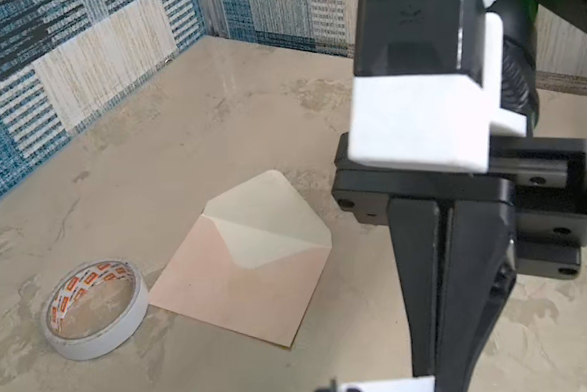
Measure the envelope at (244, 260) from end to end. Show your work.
Physical span ~ 19.1 cm
Edges: (218, 325), (281, 172)
Span in the image = sqrt((281 - 218)**2 + (325 - 172)**2) = 165 px
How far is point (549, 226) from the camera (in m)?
0.20
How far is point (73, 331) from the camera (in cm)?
46.4
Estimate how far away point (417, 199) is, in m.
0.18
